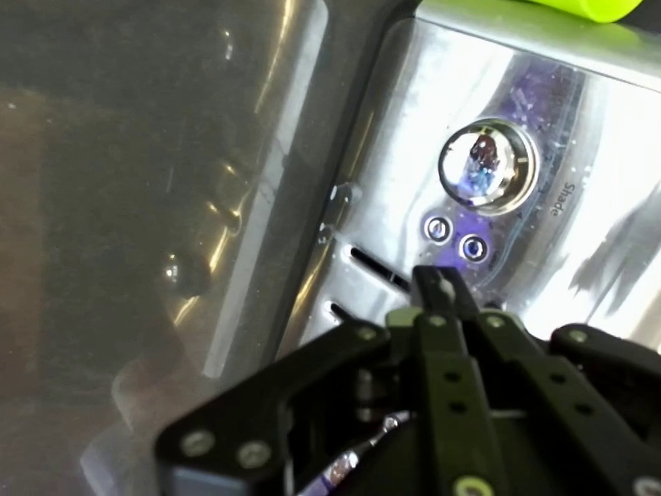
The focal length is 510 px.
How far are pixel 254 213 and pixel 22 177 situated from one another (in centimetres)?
11.2

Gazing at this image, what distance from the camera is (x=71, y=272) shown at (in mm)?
233

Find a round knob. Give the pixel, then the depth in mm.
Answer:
(489, 167), 197 mm

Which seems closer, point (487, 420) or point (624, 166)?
point (487, 420)

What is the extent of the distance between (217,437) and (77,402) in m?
0.22

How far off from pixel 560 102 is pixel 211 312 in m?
0.21

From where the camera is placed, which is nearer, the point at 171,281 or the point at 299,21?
the point at 299,21

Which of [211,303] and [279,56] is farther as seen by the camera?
[211,303]

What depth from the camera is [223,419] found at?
0.09 meters

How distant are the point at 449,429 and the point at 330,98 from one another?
0.719ft

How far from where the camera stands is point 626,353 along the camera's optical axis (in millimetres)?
111

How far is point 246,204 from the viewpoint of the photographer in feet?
0.90

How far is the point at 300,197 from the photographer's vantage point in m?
0.29

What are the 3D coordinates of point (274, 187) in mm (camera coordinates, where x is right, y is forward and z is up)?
(-31, 280, 33)

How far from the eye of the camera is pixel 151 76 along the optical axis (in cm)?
21.3

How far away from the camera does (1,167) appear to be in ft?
0.64

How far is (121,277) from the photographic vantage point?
0.819ft

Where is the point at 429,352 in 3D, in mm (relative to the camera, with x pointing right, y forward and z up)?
(21, 108, -22)
